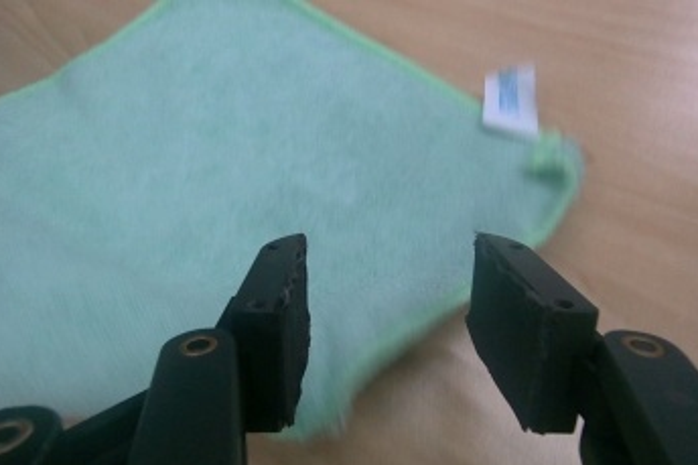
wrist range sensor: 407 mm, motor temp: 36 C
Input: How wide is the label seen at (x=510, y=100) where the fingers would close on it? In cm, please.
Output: I'd estimate 2 cm.
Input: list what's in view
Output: A cloth with a small tag on a wood-look surface, plus the two gripper jaws.
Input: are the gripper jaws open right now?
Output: Yes, there's a clear gap between the two jaws.
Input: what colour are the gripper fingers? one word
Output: Black
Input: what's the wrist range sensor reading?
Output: The wrist range sensor reads 407 mm.
